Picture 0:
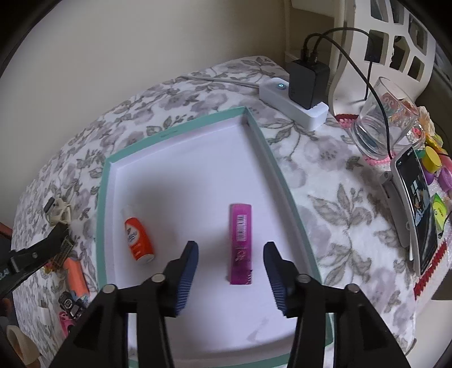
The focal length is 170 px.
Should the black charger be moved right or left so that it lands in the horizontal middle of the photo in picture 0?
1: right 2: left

2

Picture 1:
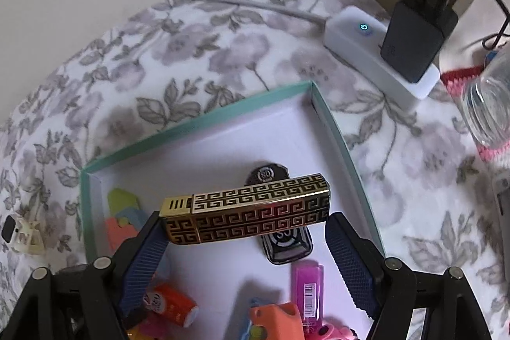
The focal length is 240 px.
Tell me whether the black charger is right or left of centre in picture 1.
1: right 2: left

1

